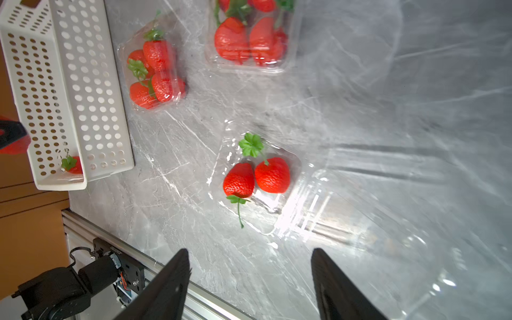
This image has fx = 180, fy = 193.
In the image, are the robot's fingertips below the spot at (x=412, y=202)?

Yes.

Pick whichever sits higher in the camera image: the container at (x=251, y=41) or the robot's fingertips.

The container at (x=251, y=41) is higher in the camera image.

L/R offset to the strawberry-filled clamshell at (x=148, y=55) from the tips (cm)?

It comes to 14 cm to the left.

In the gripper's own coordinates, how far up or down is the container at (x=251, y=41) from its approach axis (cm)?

In the gripper frame, the vertical correction needed to align with the container at (x=251, y=41) is 10 cm up.

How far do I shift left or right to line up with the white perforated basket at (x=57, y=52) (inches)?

That's 11 in to the left.

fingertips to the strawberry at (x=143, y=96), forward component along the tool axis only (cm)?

20 cm ahead.

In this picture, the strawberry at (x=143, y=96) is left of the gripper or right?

From what I can see, left.

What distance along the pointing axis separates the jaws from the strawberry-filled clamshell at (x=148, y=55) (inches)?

Still 8 in.

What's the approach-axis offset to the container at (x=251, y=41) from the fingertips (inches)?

The container at (x=251, y=41) is 6 in ahead.

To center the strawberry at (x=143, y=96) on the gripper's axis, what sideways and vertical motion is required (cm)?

It's 16 cm to the left and 4 cm up in the gripper's frame.

